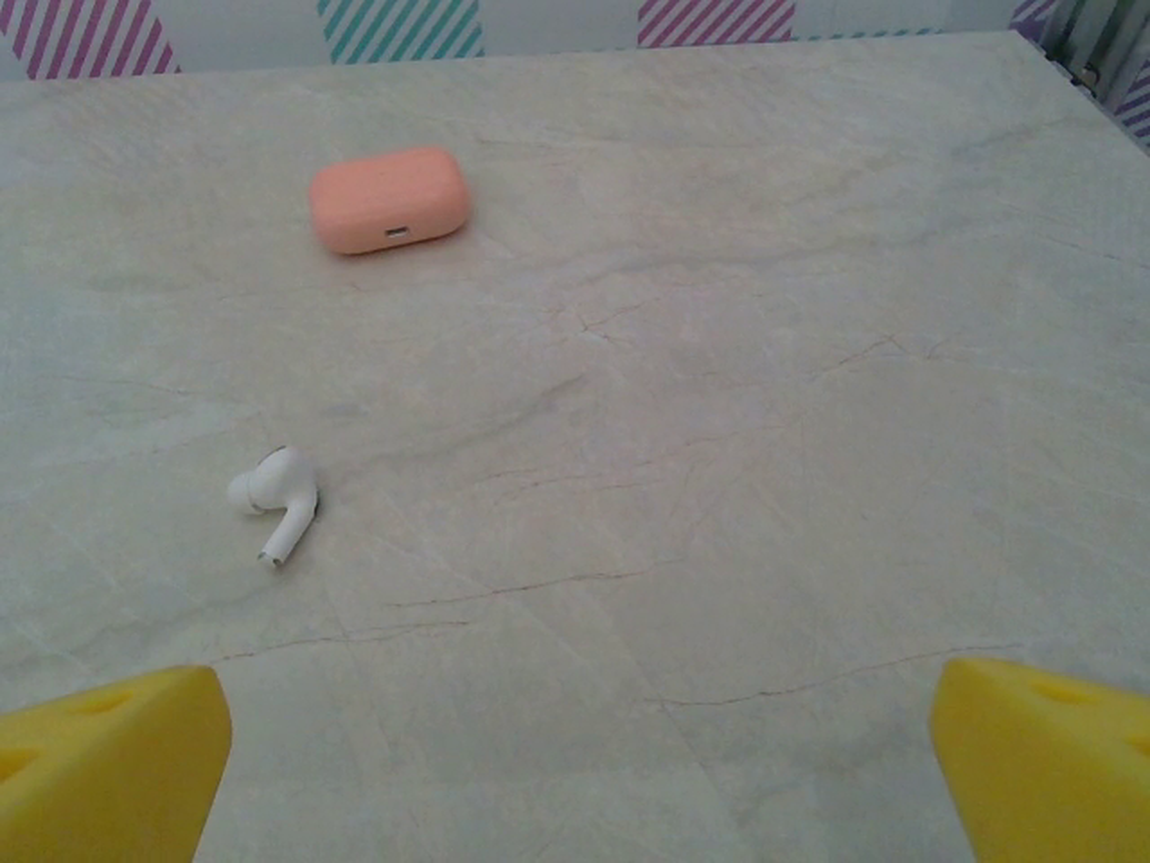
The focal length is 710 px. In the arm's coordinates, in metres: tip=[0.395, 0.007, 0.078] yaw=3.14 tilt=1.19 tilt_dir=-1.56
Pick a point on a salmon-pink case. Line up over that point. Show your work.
Salmon-pink case: pixel (390, 200)
Spot straight below the gripper: (586, 825)
Offset right in the picture ≈ -0.067 m
Offset up in the picture ≈ 0.202 m
Picture right, in the arm's axes = (cos(yaw), sin(yaw)) = (cos(3.14), sin(3.14)) = (-1.000, 0.002)
Picture up, in the arm's axes = (-sin(yaw), cos(yaw)) = (-0.002, -1.000)
Move = offset right × picture right + offset up × picture up = -0.067 × (-1.000, 0.002) + 0.202 × (-0.002, -1.000) = (0.067, -0.202) m
Target = tip + move = (0.395, 0.007) + (0.067, -0.202) = (0.462, -0.195) m
Distance to move = √(0.067² + (-0.202)²) = 0.213 m
Lined up already (within 0.02 m)? 0.213 ≥ 0.02, so no
